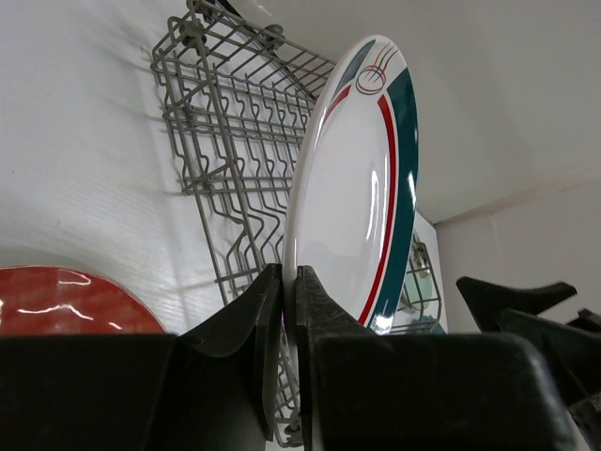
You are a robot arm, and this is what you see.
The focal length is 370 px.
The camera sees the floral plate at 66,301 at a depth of twenty-six centimetres.
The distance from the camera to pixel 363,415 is three centimetres.
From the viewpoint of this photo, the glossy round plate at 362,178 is twenty-two centimetres away.
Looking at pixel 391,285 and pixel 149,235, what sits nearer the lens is pixel 391,285.
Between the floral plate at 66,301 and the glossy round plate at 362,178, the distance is twenty-three centimetres.
